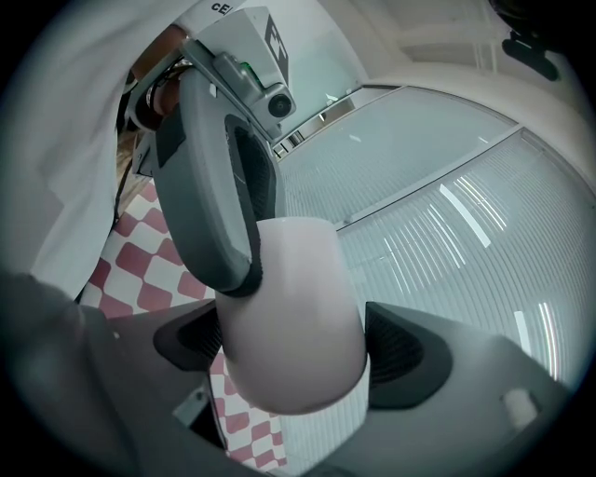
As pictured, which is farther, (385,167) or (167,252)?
(385,167)

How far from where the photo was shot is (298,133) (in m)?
2.087

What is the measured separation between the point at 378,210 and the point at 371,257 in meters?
0.193

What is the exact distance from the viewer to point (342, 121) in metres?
1.077

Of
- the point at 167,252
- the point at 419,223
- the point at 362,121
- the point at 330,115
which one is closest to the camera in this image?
the point at 167,252

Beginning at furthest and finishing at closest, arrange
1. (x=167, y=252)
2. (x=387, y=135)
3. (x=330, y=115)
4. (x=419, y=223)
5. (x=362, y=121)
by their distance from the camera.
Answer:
(x=330, y=115), (x=362, y=121), (x=387, y=135), (x=419, y=223), (x=167, y=252)

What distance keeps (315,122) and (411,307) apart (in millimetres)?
2550

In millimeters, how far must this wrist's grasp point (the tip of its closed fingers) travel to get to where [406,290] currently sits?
428

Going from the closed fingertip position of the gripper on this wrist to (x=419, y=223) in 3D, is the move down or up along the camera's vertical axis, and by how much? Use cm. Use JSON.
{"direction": "up", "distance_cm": 9.7}

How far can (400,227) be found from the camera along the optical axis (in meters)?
0.438

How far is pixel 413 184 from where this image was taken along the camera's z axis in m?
0.452

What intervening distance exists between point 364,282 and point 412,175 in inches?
19.20

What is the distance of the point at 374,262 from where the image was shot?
446 mm

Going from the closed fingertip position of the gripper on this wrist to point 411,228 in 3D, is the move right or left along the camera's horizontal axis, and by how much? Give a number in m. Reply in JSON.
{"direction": "right", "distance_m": 0.404}

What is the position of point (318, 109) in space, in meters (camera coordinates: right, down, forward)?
(0.324, -1.962, 1.747)

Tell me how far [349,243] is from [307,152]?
97.2 cm

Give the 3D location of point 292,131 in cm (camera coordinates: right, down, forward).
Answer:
(-6.9, -168.0, 197.8)

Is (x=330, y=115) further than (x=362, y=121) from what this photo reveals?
Yes

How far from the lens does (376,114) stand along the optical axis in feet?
2.734

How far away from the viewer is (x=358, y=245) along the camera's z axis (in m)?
0.509

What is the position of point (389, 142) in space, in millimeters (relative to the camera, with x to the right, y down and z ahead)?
(524, -531, 628)

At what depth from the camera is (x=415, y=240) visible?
1.276ft

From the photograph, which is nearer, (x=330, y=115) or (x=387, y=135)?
(x=387, y=135)

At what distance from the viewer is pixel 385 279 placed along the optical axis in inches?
15.80

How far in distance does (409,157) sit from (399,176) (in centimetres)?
13.9

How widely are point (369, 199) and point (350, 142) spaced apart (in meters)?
0.575

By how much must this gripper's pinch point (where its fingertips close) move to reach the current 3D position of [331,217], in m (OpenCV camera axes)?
(0.166, -0.137, 0.525)
